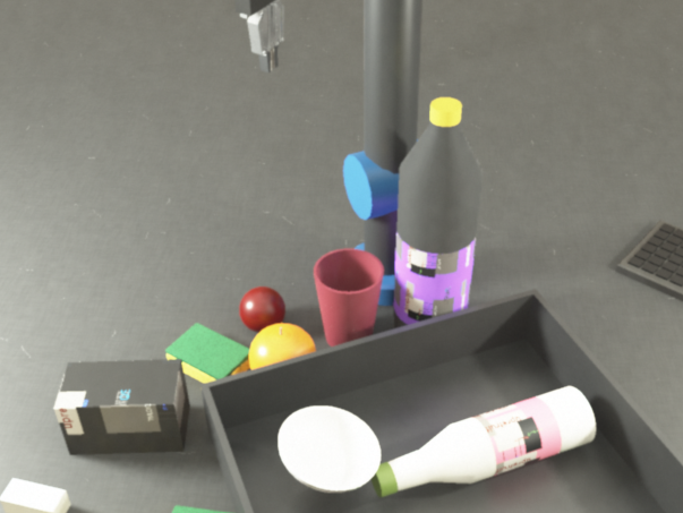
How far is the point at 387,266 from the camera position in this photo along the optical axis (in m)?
1.042

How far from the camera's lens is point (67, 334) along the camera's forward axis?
102.4cm

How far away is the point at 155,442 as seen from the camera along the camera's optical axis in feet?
2.859

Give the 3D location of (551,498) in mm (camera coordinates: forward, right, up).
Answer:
(833, 209, -242)

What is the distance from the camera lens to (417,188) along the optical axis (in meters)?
0.853

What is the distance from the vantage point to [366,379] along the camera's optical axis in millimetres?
943

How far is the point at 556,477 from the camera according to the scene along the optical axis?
85.3 cm

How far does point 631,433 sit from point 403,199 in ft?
1.083

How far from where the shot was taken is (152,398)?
2.762 ft

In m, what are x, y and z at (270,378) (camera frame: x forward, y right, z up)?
(0.882, -0.076, -0.130)

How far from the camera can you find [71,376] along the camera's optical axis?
2.839 ft

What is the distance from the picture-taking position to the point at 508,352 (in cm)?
99.0

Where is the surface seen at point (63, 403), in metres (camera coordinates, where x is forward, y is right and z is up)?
(0.837, -0.282, -0.149)

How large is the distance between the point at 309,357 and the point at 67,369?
257 millimetres
